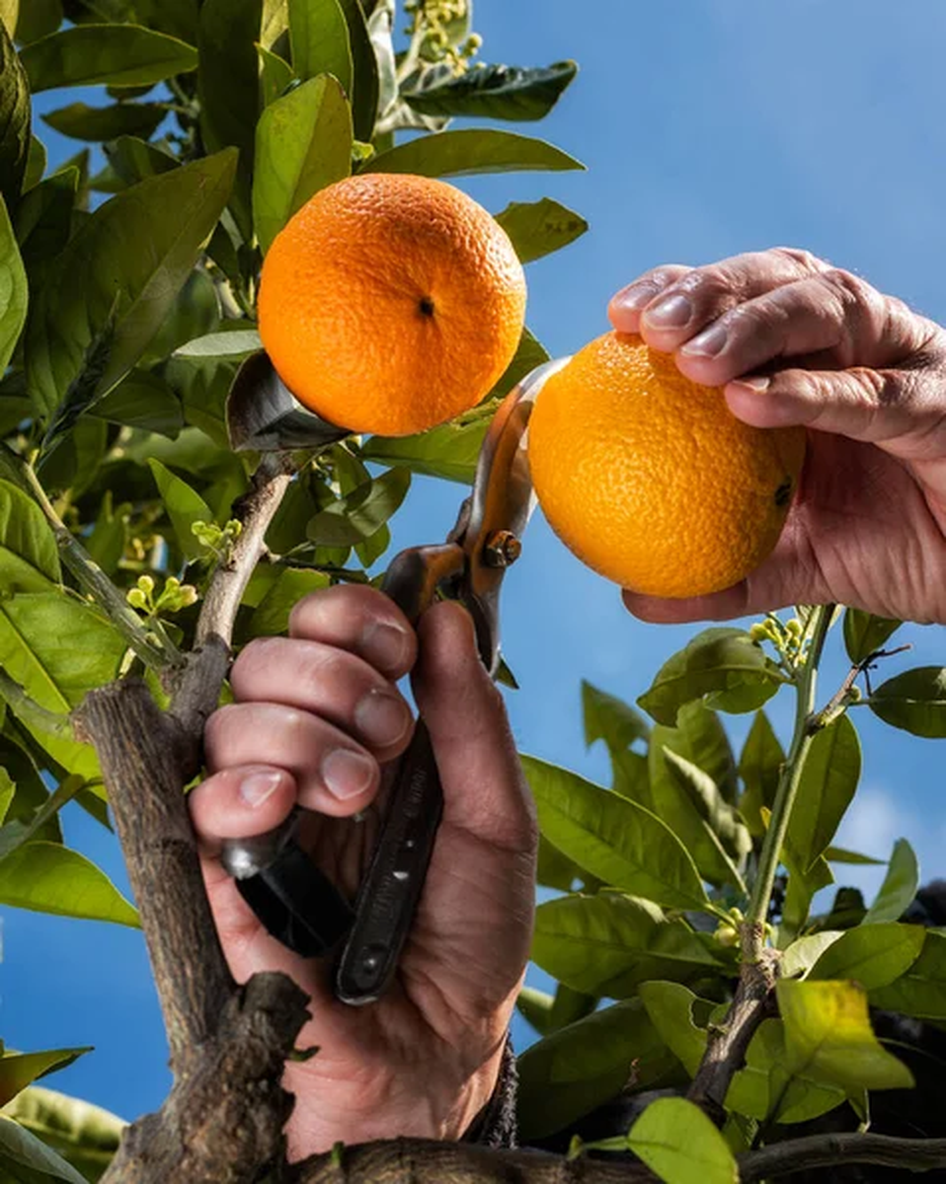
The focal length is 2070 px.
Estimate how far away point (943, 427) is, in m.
0.657
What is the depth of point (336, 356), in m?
0.581
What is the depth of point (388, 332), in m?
0.576
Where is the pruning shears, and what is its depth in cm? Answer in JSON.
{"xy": [417, 774], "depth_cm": 62.5}
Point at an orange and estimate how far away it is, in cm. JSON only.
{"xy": [656, 472], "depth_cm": 56.4}
